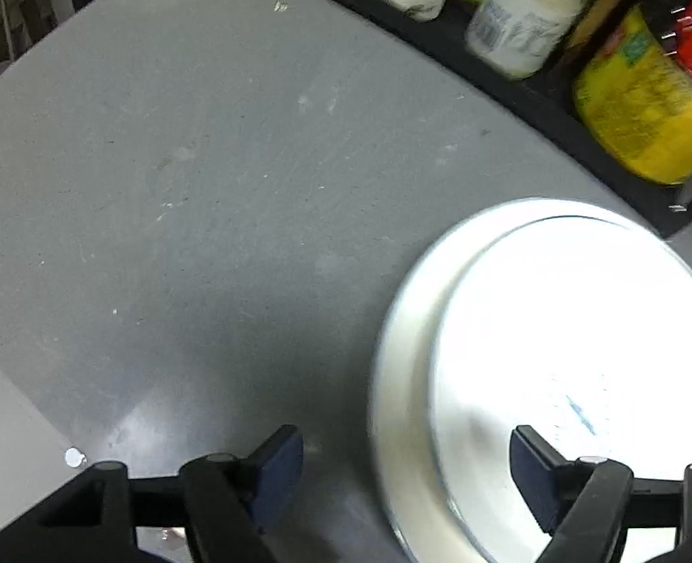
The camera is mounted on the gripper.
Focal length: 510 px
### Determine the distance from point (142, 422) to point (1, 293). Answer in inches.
4 in

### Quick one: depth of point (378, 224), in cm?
25 cm

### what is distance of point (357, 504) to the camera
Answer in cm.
20 cm

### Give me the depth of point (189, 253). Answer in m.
0.23 m

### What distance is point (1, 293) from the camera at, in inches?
8 in

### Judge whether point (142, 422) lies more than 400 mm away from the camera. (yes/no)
no

